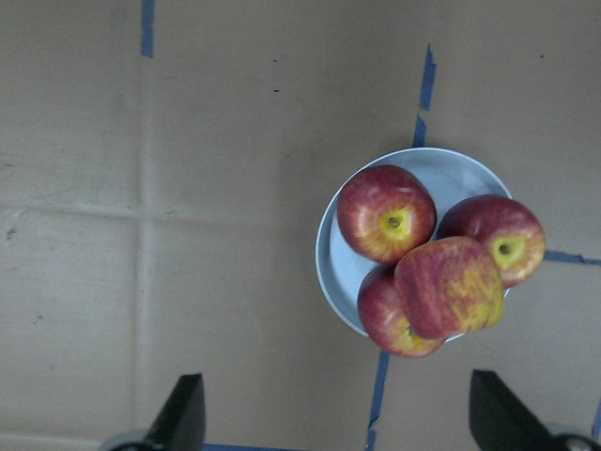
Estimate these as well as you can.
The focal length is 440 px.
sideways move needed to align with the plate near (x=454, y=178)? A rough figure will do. It's 119 mm right.
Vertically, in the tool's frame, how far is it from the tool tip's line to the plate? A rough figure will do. Move 77 mm up.
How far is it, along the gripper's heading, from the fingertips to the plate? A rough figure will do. The plate: 232 mm.
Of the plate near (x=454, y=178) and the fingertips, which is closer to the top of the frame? The plate near (x=454, y=178) is nearer the top of the frame than the fingertips.
